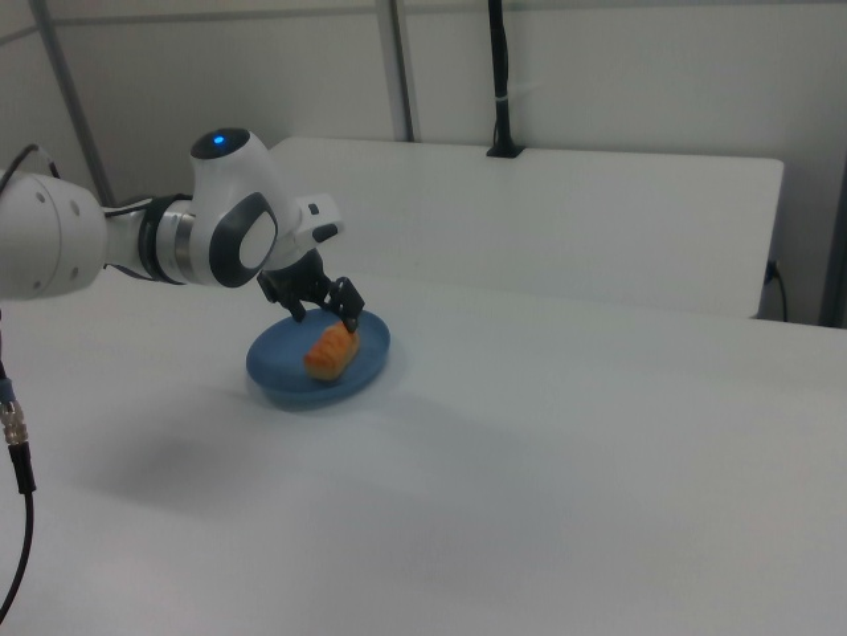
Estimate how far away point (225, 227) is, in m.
0.87
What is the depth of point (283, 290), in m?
1.05
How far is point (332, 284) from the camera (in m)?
1.07
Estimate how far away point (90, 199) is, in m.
0.70
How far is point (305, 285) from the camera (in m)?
1.05
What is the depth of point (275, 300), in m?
1.15
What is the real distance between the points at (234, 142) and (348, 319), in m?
0.32
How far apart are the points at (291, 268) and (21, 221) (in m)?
0.42
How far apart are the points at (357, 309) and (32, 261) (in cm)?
50.6
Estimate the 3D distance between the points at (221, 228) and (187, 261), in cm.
5.5
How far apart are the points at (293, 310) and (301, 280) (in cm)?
12.8
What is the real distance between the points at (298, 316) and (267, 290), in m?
0.07
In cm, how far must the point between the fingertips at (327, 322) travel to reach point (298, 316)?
4.5
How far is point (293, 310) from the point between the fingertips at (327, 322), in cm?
5.2
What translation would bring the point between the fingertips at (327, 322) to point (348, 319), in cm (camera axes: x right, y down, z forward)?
3.5, -0.4, -4.9
